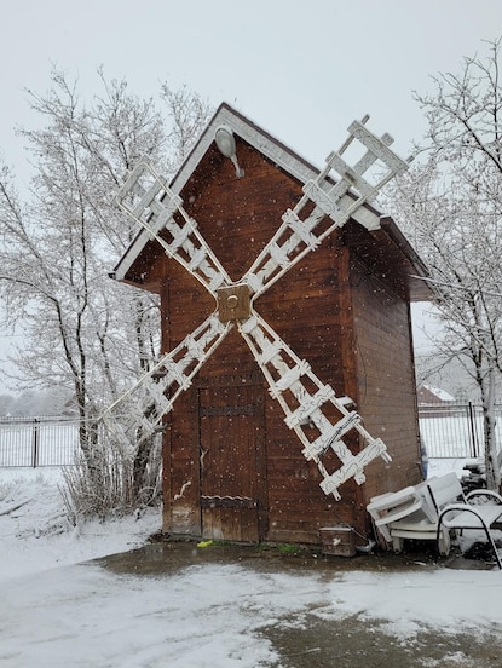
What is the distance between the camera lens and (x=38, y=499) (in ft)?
40.1

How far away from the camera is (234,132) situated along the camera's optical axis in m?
8.93

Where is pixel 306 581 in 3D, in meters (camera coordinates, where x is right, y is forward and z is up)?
(0.64, 6.46, -2.86)

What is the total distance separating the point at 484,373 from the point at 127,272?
23.0 feet

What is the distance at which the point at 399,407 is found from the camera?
10349mm

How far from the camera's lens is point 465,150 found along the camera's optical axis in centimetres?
965

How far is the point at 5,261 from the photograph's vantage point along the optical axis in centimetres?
1214

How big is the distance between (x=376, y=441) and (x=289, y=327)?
2.45 m

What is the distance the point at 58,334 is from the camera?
40.2 ft

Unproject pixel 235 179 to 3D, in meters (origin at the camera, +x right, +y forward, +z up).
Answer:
(-0.26, 9.25, 2.53)

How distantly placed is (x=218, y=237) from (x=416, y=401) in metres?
5.63

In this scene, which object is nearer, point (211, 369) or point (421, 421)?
point (211, 369)

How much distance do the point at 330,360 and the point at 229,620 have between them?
388 cm

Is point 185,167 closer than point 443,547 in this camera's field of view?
No

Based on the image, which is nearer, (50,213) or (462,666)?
(462,666)

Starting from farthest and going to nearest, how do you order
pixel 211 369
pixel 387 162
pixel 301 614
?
1. pixel 211 369
2. pixel 387 162
3. pixel 301 614

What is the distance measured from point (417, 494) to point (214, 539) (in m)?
3.27

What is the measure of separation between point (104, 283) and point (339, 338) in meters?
6.46

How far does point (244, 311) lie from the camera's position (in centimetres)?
814

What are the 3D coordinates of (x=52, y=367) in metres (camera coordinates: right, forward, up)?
(-4.38, 12.34, -0.73)

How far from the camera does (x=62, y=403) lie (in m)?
13.0

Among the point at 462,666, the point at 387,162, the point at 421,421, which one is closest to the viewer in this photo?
the point at 462,666

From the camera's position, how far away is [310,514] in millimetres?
7950
